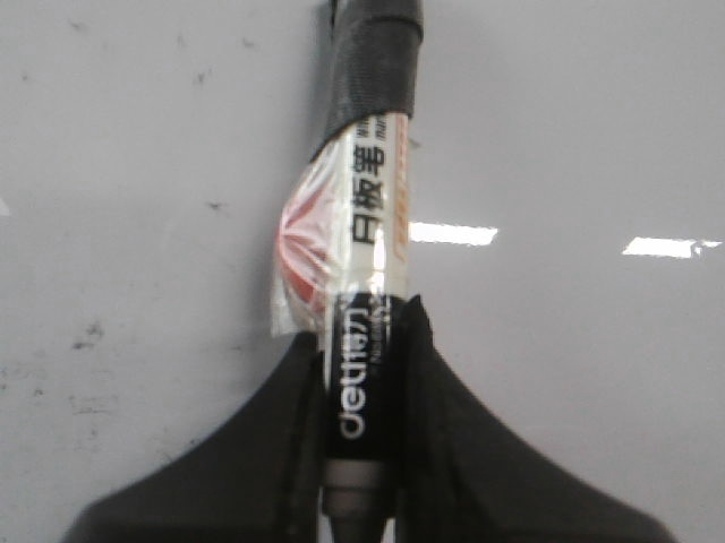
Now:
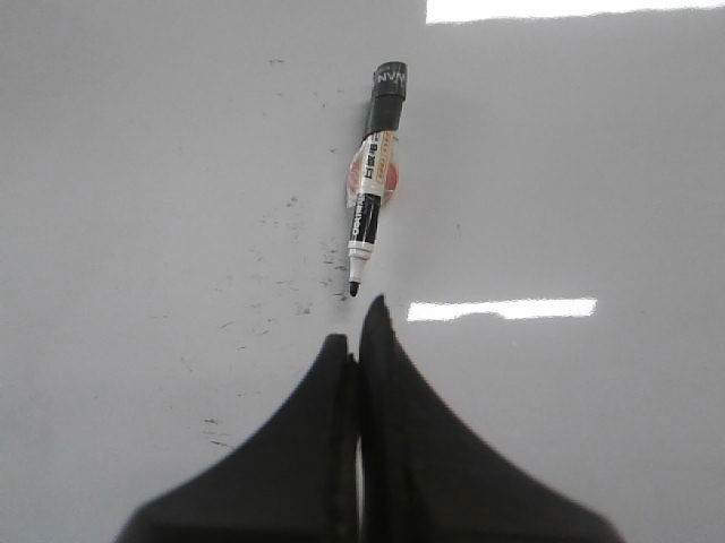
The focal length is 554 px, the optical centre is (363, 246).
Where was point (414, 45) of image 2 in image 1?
out of view
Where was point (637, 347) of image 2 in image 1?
out of view
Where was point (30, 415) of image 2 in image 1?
out of view
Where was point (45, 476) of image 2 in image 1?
out of view
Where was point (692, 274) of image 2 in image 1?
out of view
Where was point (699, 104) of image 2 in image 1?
out of view
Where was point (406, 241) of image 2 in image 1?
hidden
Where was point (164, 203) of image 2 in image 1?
out of view
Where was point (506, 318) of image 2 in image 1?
out of view
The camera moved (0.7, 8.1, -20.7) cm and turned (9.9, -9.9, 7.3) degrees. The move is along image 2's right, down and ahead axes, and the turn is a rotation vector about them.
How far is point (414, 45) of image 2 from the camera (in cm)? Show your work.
Match in image 1: out of view, so can't triangulate
Estimated depth ≈ 36.4 cm
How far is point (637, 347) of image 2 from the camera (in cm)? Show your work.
Match in image 1: out of view, so can't triangulate
Estimated depth ≈ 32.4 cm
